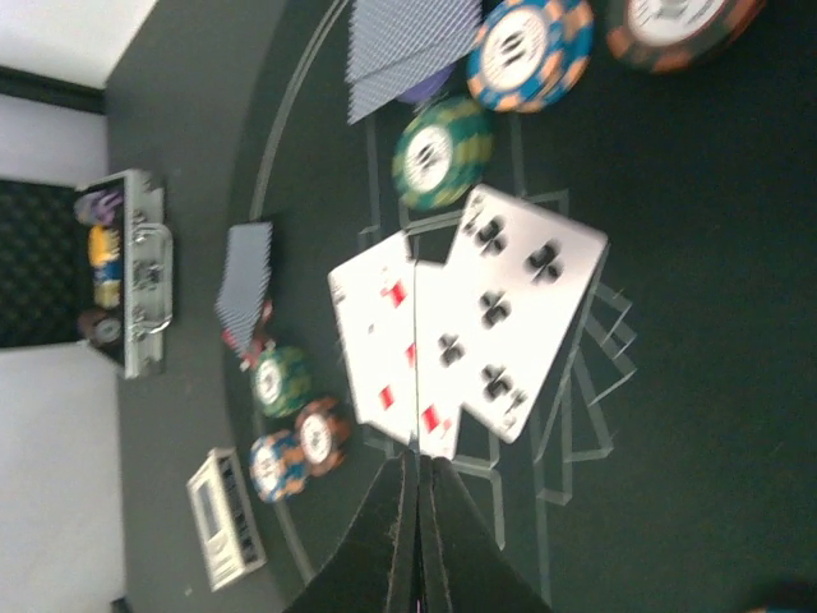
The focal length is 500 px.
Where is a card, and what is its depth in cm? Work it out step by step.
Position in the image: (524, 262)
Endpoints: (462, 392), (543, 209)
Span in the image = √((543 - 462)² + (392 - 209)²) = 200 px
Real span ≈ 8.2 cm
Depth = focal length × real span / span in the image = 500 × 8.2 / 200 = 20.5 cm
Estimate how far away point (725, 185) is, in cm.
14.0
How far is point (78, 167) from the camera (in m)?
0.670
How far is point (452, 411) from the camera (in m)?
0.218
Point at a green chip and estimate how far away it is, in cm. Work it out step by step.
Position in the image: (282, 383)
Endpoints: (282, 346), (282, 416)
Span in the image = 416 - 346 = 70 px
Real span ≈ 4.2 cm
Depth = focal length × real span / span in the image = 500 × 4.2 / 70 = 30.0 cm
